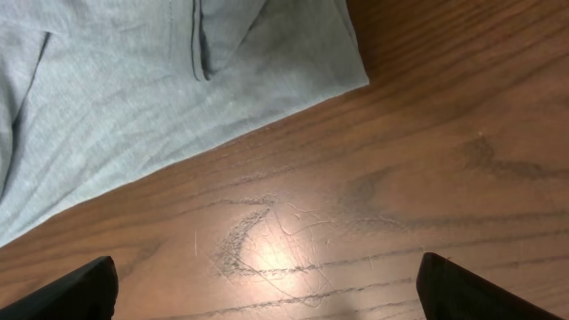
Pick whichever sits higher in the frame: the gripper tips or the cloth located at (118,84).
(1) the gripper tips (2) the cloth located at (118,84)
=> (2) the cloth located at (118,84)
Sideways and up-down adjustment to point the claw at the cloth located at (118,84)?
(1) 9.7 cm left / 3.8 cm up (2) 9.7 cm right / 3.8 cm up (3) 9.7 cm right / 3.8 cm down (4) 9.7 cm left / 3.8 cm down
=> (1) 9.7 cm left / 3.8 cm up
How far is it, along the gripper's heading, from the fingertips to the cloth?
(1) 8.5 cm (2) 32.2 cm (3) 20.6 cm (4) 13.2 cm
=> (4) 13.2 cm
